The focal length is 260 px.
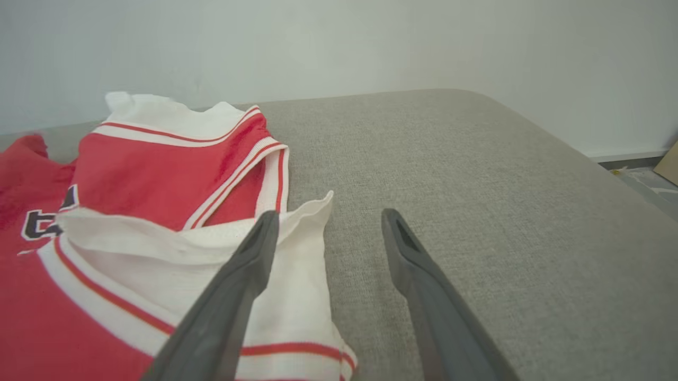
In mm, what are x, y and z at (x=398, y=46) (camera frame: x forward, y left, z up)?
(491, -112, 314)

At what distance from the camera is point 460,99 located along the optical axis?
14.57 inches

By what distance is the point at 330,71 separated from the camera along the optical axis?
50.2 centimetres

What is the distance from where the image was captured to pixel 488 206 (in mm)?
185

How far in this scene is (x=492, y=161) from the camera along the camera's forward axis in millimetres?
229

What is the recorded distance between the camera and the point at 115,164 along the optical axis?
0.19 meters

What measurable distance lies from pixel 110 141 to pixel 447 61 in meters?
0.57

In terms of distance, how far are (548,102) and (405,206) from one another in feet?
2.21

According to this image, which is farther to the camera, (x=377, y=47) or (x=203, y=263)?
(x=377, y=47)

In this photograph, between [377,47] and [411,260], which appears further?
[377,47]

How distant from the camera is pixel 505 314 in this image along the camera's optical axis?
13.1 centimetres

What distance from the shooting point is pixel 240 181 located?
0.19 meters

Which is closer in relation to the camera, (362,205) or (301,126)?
(362,205)

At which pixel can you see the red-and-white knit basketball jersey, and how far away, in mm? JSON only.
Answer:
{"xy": [159, 174], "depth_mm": 199}

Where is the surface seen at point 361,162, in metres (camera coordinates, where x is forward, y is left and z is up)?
(0.220, -0.018, 0.041)

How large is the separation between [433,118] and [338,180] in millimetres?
166

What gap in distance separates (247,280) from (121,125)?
0.23 m

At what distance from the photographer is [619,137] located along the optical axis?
2.319 feet
